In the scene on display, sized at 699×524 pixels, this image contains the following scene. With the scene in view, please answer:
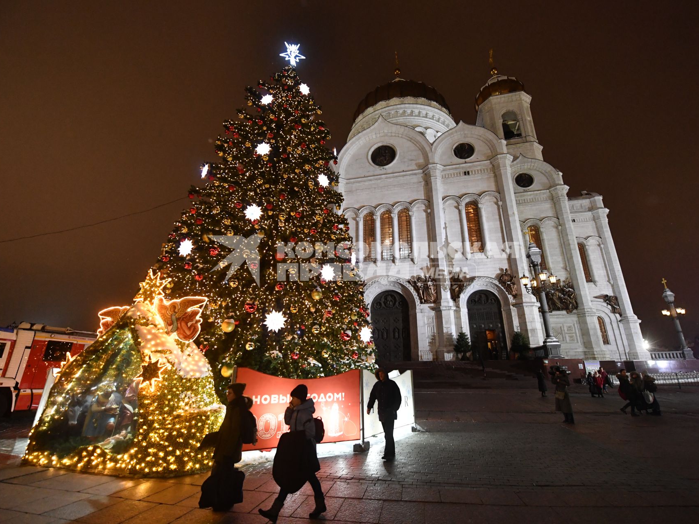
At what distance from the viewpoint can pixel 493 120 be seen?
28639 millimetres

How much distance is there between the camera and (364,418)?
587 centimetres

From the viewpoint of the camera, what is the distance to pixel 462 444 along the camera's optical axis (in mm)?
5608

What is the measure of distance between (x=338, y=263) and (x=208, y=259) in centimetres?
287

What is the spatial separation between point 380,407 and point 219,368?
11.0ft

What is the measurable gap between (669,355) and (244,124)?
94.6 feet

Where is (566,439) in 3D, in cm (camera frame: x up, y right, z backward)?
(-332, 407, -585)

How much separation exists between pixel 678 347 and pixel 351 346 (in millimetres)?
29135

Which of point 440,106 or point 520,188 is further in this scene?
point 440,106

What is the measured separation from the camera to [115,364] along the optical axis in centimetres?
555

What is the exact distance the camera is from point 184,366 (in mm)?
4938

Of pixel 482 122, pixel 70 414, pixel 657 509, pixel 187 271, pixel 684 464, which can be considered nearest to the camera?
pixel 657 509

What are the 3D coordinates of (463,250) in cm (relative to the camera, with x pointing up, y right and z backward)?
(78, 777, -2152)

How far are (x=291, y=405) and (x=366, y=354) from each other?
402 centimetres

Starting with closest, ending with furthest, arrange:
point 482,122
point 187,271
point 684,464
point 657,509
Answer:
point 657,509 < point 684,464 < point 187,271 < point 482,122

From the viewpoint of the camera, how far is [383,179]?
81.3 feet

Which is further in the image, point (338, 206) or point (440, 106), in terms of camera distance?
point (440, 106)

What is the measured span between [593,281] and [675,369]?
6.75 meters

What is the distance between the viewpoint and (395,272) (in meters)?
21.8

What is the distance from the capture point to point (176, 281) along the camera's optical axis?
6826 millimetres

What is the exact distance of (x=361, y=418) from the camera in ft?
18.9

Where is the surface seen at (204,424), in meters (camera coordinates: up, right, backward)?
(-2.31, -2.04, -4.64)

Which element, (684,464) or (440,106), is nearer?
(684,464)
